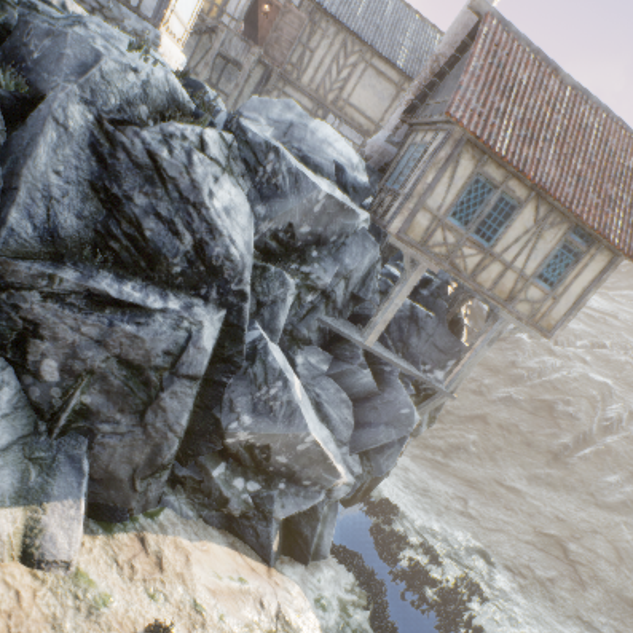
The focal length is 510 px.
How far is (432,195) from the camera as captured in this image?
1438 cm

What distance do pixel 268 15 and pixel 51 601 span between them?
28.6 metres

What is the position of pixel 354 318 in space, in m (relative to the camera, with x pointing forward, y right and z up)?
(17.33, 1.25, -0.18)

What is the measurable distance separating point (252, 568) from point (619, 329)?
58074 mm

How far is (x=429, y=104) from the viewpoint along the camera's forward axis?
54.5 feet

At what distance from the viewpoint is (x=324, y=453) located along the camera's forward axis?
42.5 ft

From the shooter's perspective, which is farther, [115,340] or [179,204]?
[179,204]

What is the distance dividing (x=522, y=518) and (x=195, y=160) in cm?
2442

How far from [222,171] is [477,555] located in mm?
19634

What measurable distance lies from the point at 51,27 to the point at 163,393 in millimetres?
6247

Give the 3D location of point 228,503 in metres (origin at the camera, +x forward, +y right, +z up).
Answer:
(12.16, -2.21, -4.72)

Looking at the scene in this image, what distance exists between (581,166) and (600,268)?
2.91 m

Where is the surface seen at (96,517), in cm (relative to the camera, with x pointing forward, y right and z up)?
(945, -438, -401)

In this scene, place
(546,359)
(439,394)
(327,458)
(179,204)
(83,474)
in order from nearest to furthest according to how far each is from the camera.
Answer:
1. (83,474)
2. (179,204)
3. (327,458)
4. (439,394)
5. (546,359)

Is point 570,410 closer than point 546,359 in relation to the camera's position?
Yes

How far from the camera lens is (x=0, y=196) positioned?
787cm

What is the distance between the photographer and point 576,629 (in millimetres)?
19811

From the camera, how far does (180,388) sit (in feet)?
31.7

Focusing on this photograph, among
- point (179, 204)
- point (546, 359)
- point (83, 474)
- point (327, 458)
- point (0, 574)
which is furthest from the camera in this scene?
point (546, 359)

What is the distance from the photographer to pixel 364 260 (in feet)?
51.8

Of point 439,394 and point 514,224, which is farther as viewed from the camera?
point 439,394

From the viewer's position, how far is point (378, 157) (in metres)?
17.8

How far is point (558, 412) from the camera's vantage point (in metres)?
35.9
